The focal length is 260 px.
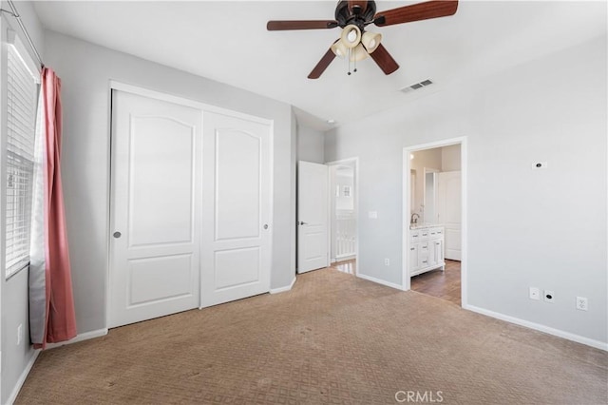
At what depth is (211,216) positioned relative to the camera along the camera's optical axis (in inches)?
124

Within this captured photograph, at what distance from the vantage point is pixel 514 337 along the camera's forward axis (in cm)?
248

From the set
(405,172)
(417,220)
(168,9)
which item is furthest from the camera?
(417,220)

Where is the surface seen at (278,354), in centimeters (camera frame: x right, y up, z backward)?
(-21, -127, -217)

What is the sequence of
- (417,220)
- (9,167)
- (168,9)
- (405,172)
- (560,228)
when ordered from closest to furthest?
(9,167) < (168,9) < (560,228) < (405,172) < (417,220)

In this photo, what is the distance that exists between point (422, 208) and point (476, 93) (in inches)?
128

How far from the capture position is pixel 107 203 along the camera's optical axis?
98.1 inches

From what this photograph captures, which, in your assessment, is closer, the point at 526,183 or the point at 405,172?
the point at 526,183

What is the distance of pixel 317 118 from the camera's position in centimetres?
442

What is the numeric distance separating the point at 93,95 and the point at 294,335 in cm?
294

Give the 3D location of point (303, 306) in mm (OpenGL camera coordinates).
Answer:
(-6, -1274, -3180)

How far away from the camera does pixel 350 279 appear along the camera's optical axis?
4285mm

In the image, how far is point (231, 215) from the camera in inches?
130

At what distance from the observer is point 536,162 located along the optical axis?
2.64 metres

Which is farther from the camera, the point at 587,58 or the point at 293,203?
the point at 293,203

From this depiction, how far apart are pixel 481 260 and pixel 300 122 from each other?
3410mm

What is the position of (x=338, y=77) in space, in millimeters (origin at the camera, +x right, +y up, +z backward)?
(403, 1452, -3018)

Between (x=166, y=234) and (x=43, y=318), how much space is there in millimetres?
1138

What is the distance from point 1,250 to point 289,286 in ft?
9.67

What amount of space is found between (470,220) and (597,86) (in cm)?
161

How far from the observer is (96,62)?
2459mm

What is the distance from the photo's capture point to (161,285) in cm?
285

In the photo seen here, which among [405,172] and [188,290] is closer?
[188,290]
